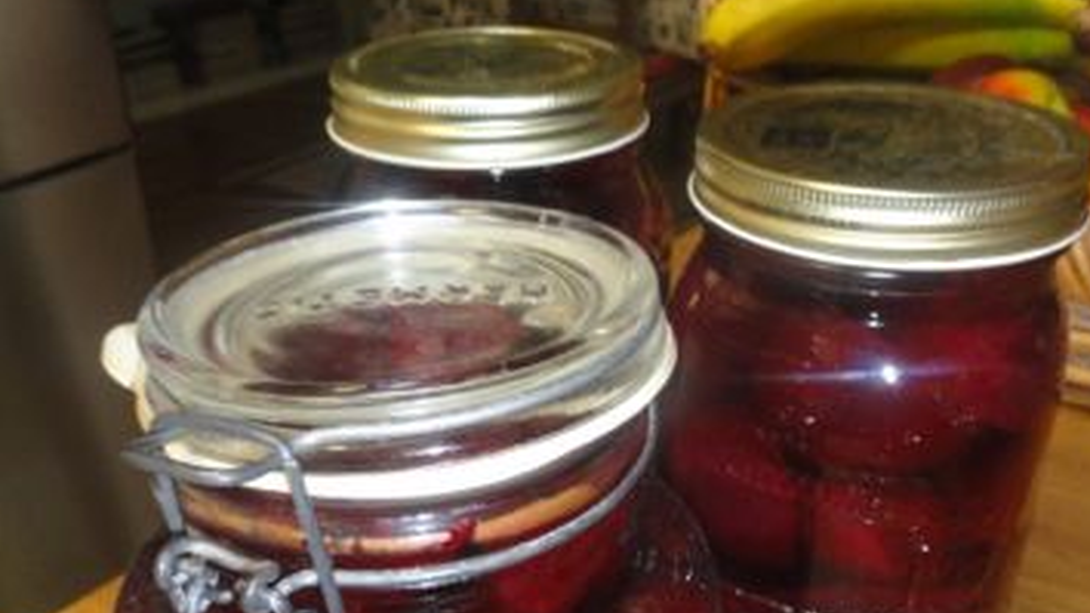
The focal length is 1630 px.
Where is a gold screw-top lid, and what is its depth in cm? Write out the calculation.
Location: (894, 174)
Edge pixels: (697, 164), (1085, 186)
Apparent span = sqrt((1085 - 697)^2 + (186 - 164)^2) = 389 px
Physical span: about 8.9 cm
Distance from the camera = focal length * physical span / apparent span = 1630 * 8.9 / 389 = 37.3 cm
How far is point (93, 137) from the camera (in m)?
0.854
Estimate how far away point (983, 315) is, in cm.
38.2
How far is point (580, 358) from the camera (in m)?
0.311
